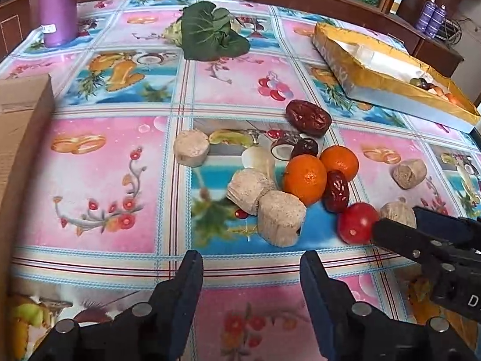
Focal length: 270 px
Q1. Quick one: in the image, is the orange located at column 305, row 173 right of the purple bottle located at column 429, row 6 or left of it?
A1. Left.

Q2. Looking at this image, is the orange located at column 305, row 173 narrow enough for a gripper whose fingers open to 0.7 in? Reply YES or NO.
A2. NO.

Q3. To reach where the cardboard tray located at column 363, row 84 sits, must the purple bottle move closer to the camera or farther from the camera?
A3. Closer.

